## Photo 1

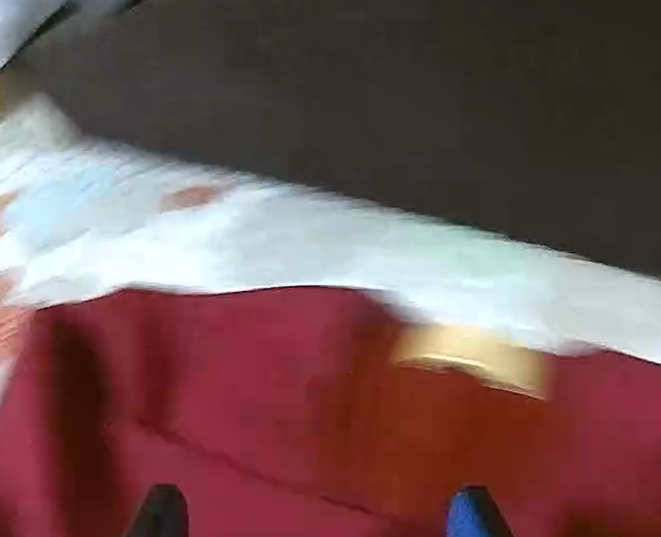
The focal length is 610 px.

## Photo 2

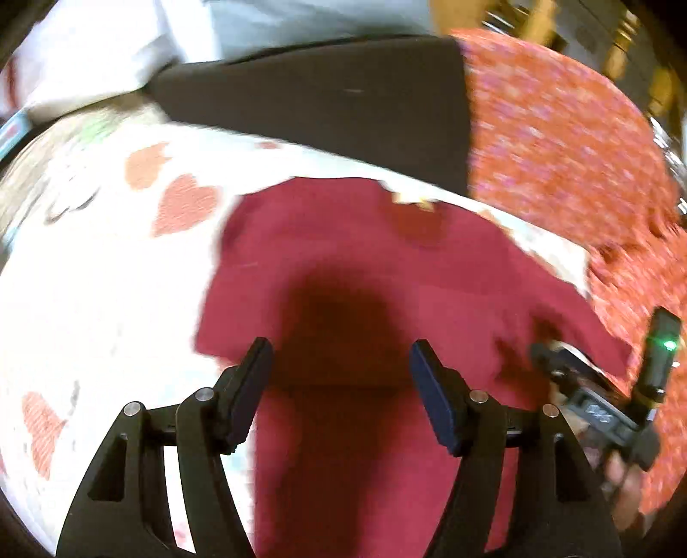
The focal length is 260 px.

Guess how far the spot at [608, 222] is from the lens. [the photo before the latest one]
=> 28.0 cm.
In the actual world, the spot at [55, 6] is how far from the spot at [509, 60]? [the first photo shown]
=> 49.7 cm.
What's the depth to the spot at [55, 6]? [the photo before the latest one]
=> 55.2 cm.
